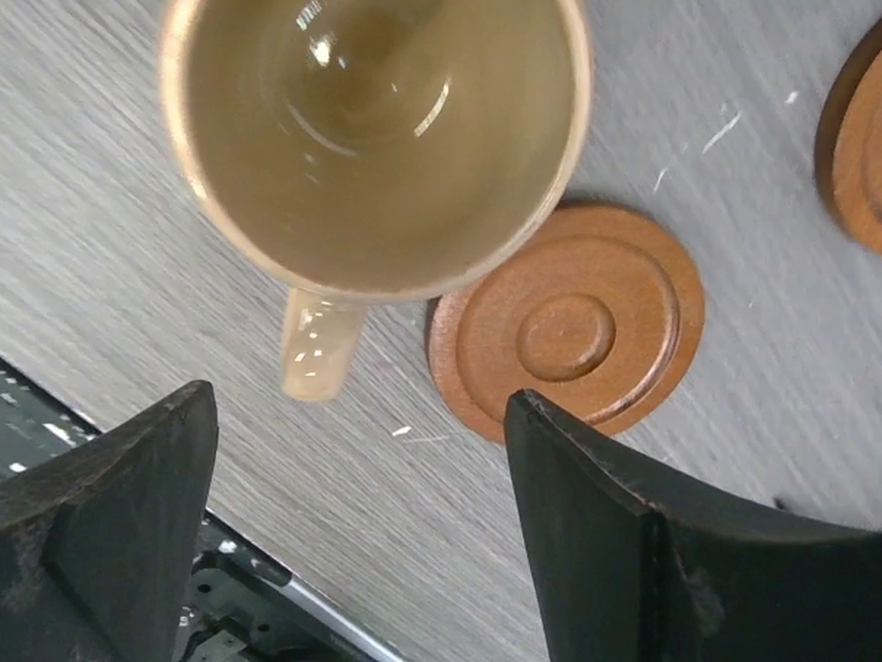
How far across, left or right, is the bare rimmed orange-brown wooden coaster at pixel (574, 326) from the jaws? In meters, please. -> That's 0.08 meters to the right.
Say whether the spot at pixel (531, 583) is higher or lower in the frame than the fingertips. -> In the frame, the spot at pixel (531, 583) appears lower than the fingertips.
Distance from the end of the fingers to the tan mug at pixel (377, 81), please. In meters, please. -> Around 0.11 meters, I'd say.
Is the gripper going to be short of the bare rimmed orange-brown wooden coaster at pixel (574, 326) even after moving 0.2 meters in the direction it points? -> No.
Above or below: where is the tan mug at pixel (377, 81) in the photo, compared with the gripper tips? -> In the photo, the tan mug at pixel (377, 81) is above the gripper tips.
